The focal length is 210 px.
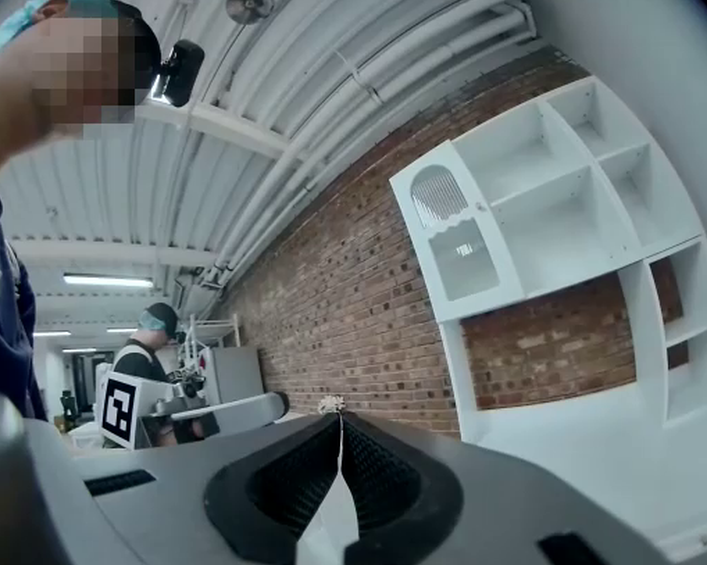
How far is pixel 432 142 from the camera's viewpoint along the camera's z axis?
3.631ft

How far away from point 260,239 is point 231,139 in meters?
1.010

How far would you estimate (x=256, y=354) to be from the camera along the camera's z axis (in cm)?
217.9

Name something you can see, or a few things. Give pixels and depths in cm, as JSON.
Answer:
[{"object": "cabinet door", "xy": [454, 246], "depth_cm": 71.0}]

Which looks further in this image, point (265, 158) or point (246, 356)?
point (246, 356)

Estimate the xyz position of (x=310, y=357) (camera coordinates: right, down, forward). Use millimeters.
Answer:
(-357, 619, 1642)

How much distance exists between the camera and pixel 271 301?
2130mm

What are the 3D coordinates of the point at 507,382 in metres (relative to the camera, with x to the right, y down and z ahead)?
(0.698, 0.428, 0.758)

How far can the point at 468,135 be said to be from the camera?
69.0 centimetres

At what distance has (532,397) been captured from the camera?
672 millimetres

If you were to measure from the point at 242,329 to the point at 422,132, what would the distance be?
9.593ft

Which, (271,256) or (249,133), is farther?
(271,256)

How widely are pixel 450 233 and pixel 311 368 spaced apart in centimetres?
143.9

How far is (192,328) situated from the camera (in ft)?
7.151

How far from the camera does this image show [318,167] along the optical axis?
4.951 ft

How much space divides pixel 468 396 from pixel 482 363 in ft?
0.655

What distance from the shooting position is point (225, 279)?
8.611 ft
